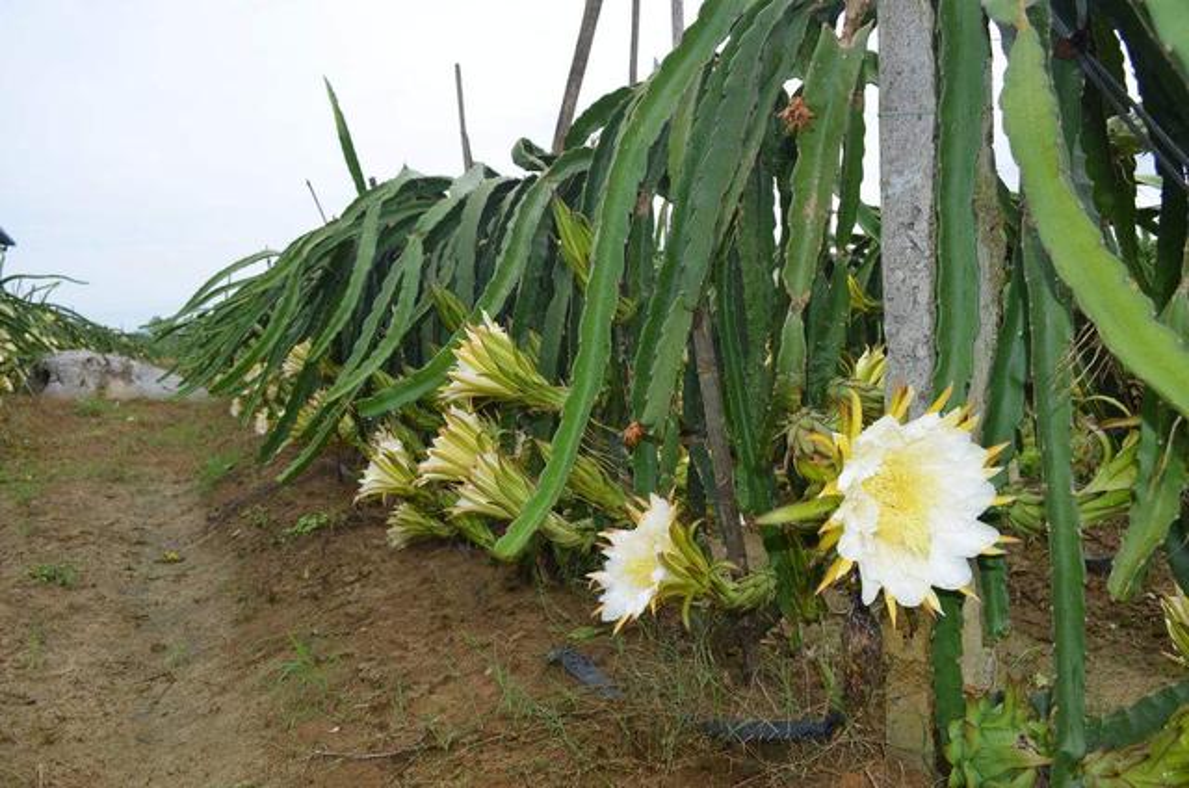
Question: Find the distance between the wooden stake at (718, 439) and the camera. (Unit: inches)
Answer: 110.7 in

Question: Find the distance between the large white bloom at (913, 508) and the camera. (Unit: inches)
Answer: 84.4 in

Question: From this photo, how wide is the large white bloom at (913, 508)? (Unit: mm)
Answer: 237 mm

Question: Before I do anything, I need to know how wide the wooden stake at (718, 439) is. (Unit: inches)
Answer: 1.6 in

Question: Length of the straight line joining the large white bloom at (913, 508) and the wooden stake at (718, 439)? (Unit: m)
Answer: 0.707 m

